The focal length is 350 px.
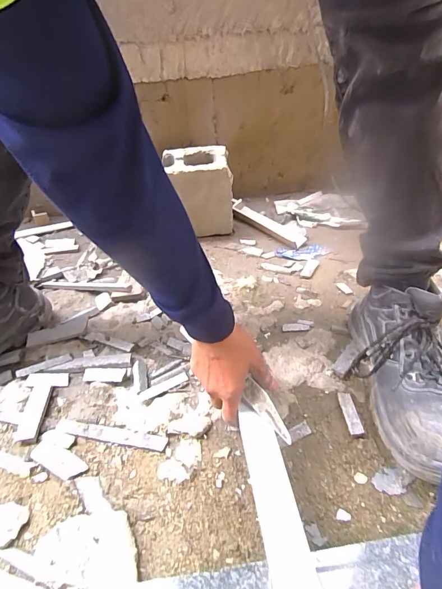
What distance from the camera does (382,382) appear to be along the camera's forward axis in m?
0.458

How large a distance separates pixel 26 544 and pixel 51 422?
0.148 metres

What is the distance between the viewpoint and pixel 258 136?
1.003m

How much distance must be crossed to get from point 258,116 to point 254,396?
82.1cm

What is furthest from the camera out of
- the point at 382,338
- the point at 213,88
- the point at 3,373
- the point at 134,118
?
the point at 213,88

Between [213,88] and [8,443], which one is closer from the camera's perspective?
[8,443]

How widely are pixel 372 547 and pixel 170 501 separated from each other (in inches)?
8.50

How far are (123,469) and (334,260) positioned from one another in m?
0.615

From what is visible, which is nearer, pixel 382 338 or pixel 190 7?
pixel 382 338

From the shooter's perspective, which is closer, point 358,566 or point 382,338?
point 358,566

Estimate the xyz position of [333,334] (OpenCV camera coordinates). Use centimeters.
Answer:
(19.4, 6.9, 60.6)

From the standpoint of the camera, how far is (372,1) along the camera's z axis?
0.956 ft

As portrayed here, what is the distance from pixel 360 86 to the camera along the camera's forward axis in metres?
0.346

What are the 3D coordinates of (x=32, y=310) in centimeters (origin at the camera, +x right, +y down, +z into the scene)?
(-32.3, 2.7, 60.5)

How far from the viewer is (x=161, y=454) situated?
0.452 m

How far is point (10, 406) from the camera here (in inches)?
20.07

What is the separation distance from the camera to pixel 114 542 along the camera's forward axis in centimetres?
36.7

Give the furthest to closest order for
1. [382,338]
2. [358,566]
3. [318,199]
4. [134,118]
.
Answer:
[318,199] → [382,338] → [358,566] → [134,118]

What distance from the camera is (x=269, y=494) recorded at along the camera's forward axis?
1.195 ft

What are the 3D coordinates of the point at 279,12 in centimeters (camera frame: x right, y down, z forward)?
(14.0, -67.4, 83.9)

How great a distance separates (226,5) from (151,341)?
0.806 metres

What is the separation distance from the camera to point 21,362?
0.571 meters

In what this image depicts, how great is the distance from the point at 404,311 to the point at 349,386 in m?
0.139
